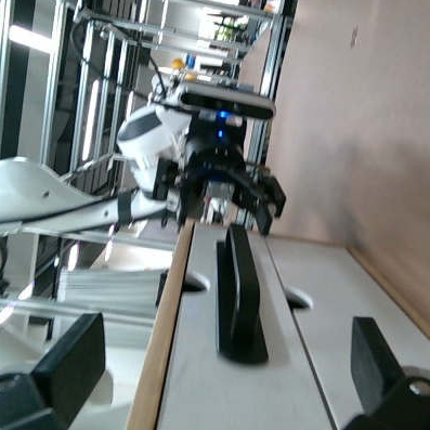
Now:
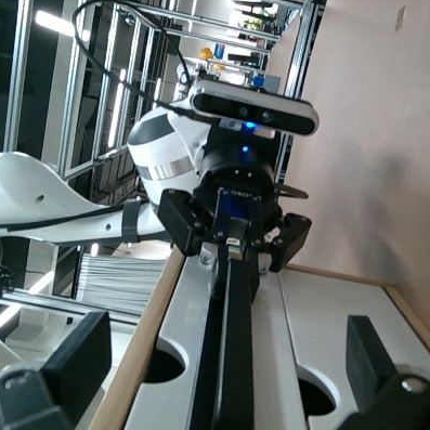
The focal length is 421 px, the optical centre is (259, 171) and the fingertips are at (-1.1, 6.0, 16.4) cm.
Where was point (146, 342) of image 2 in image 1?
[179, 273]
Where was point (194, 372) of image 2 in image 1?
[215, 290]
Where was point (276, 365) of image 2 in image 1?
[269, 291]
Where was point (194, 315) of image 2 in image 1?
[208, 259]
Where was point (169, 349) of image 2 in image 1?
[193, 281]
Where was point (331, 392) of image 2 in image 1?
[308, 303]
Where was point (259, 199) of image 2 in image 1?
[235, 171]
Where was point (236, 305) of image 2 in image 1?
[240, 246]
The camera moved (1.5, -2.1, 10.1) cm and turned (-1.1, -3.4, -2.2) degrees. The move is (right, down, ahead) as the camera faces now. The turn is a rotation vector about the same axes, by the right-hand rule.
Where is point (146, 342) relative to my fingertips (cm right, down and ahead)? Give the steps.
Same point in image 1: (179, 273)
Lens distortion: small
Corrected for the turn = (179, 273) rotated by (1.1, 3.4, 2.2) degrees = (201, 261)
Disparity in y = 261 - 342 = -81 px
Pixels from centre = 261 - 171 = 90 px
Depth = (focal length * move down - pixels from centre * move ahead) / disparity = (421 * (-2.1) - 90 * 10.1) / (-81) = (-884.1 - 909) / (-81) = -1793.1 / (-81) = 22.1 cm
Right of the camera = (x - centre x) * depth / focal length = (146 - 259) * 22.1 / 421 = -5.9 cm
Down from the camera = (y - centre y) * depth / focal length = (342 - 171) * 22.1 / 421 = 9.0 cm
Offset = (right, down, depth) - fingertips = (-5.9, 9.0, 22.1) - (-1.1, 6.0, 16.4) = (-4.8, 3.0, 5.7) cm
Between the fingers? no
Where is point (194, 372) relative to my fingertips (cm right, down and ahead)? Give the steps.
Same point in image 1: (215, 290)
Lens distortion: small
Corrected for the turn = (215, 290) rotated by (1.1, 3.4, 2.2) degrees = (236, 280)
Disparity in y = 280 - 372 = -92 px
Pixels from centre = 280 - 171 = 109 px
Depth = (focal length * move down - pixels from centre * move ahead) / disparity = (421 * (-2.1) - 109 * 10.1) / (-92) = (-884.1 - 1100.9) / (-92) = -1985 / (-92) = 21.6 cm
Right of the camera = (x - centre x) * depth / focal length = (194 - 259) * 21.6 / 421 = -3.3 cm
Down from the camera = (y - centre y) * depth / focal length = (372 - 171) * 21.6 / 421 = 10.3 cm
Offset = (right, down, depth) - fingertips = (-3.3, 10.3, 21.6) - (-1.1, 6.0, 16.4) = (-2.2, 4.3, 5.2) cm
Between the fingers? no
